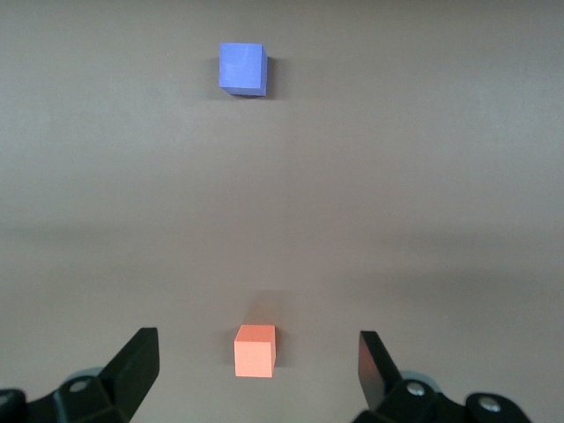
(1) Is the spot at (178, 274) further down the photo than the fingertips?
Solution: no
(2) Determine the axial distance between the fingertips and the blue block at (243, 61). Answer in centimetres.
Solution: around 34.0 centimetres
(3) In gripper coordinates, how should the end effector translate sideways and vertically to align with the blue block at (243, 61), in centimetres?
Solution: left by 4.3 centimetres / up by 23.4 centimetres
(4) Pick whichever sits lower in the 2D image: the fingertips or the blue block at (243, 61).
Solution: the fingertips
